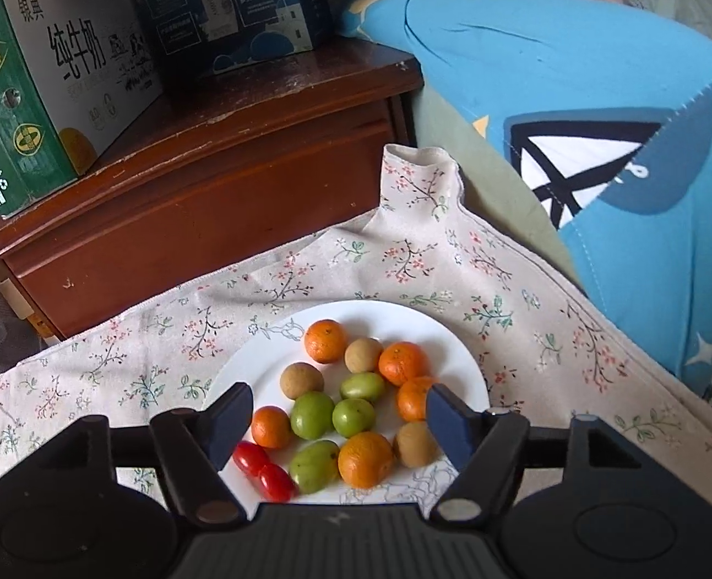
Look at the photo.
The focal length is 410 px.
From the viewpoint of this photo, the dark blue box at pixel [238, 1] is 413 millimetres away.
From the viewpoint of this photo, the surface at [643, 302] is 158 millimetres away.
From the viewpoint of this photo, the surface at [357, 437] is 231 millimetres away.
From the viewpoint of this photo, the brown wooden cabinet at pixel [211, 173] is 344 millimetres away.
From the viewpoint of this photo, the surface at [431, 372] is 280 millimetres away.
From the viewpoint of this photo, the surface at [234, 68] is 485 millimetres away.
